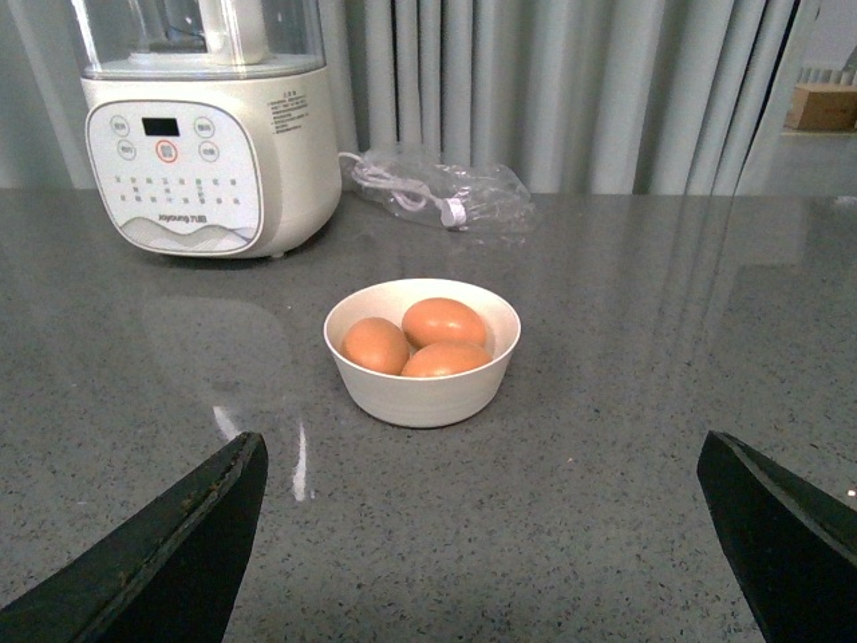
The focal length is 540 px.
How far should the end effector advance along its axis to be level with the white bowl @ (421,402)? around 15 cm
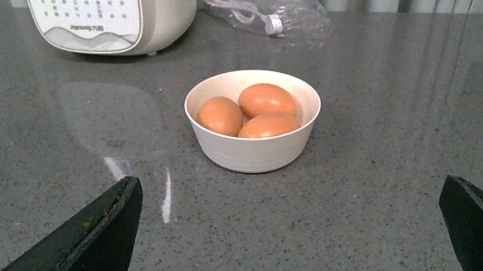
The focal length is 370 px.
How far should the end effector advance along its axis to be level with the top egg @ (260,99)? around 22 cm
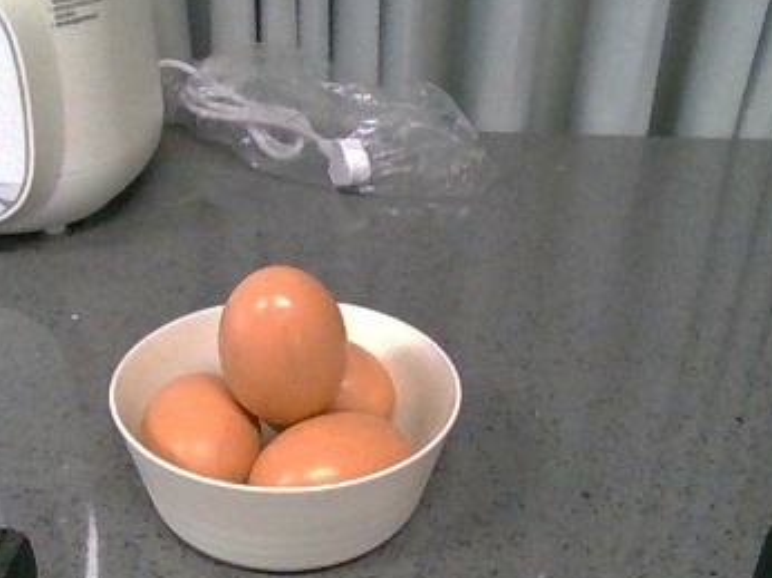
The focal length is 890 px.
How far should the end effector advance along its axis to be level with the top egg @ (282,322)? around 18 cm
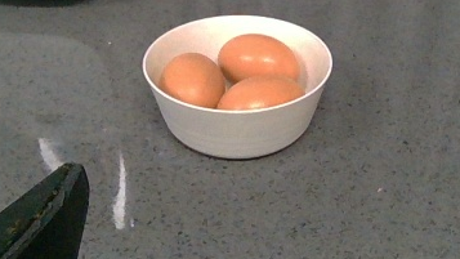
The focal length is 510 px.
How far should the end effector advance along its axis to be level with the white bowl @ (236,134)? around 15 cm
